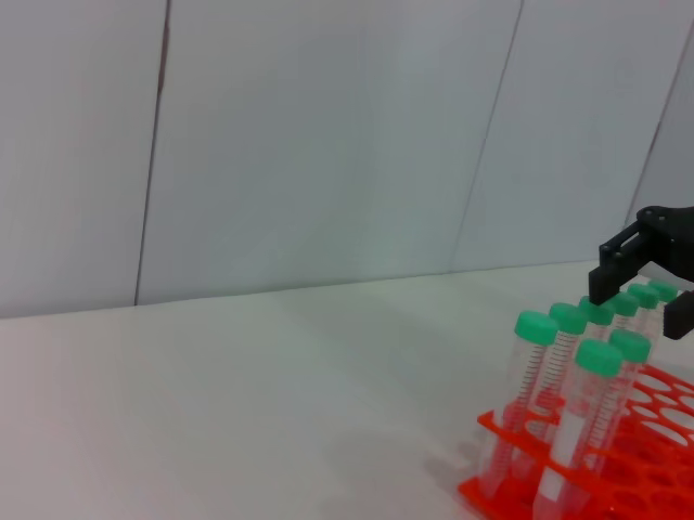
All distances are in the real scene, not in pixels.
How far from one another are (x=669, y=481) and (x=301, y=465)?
199 mm

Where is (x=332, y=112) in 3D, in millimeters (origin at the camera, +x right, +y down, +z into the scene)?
(-7, -137, 600)

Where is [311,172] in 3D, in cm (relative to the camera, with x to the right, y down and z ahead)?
(-2.6, -8.4, 61.1)

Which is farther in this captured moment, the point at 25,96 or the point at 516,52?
the point at 516,52

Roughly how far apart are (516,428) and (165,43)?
357mm

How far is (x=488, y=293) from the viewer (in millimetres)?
767

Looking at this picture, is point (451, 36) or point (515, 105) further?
point (515, 105)

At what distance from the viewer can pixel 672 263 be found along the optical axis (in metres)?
0.370

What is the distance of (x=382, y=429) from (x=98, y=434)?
0.179m

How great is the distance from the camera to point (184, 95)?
508mm

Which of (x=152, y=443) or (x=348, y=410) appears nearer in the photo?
(x=152, y=443)

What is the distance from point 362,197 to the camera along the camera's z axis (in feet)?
2.174

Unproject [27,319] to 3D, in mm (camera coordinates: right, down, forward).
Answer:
(-229, 41, 490)

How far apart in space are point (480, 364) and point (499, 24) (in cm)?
35.6

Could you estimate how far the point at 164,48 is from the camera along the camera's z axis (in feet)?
1.592

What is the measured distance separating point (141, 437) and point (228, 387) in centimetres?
8.1

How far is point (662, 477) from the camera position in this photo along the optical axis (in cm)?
35.2

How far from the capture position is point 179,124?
1.687 feet

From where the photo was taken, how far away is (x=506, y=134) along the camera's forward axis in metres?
0.764

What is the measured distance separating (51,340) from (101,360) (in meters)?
0.043

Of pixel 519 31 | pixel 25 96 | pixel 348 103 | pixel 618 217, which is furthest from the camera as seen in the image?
pixel 618 217

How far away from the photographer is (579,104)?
829 mm

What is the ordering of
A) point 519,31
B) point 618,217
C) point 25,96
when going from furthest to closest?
point 618,217 → point 519,31 → point 25,96
